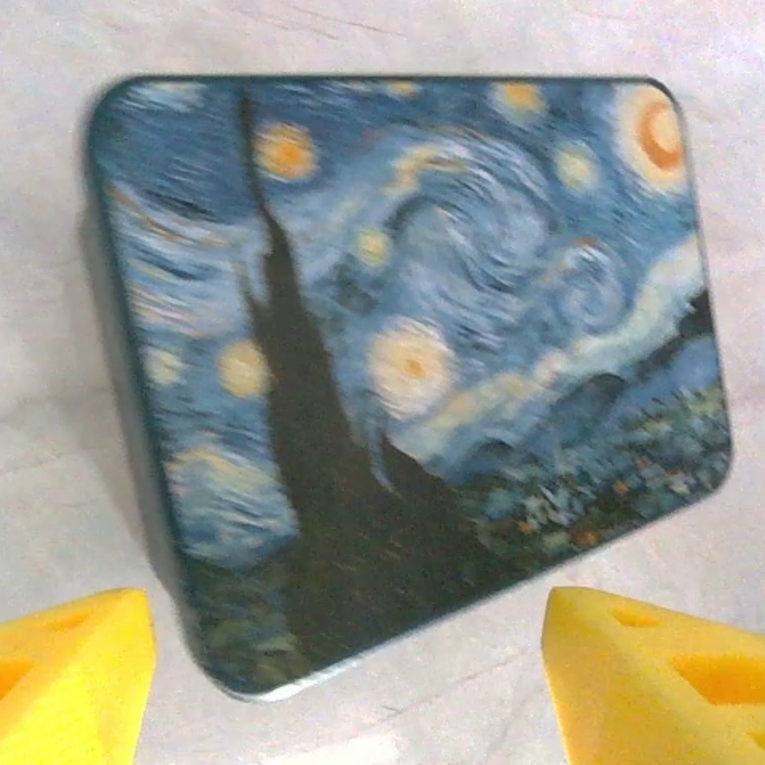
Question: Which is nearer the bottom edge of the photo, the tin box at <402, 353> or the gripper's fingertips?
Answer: the gripper's fingertips

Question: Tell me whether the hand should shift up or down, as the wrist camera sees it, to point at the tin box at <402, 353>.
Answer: up

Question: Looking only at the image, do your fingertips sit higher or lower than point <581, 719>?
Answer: higher

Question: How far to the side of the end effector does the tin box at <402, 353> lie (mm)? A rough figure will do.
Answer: right 13

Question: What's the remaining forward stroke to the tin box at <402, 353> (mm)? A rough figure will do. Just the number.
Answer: 65

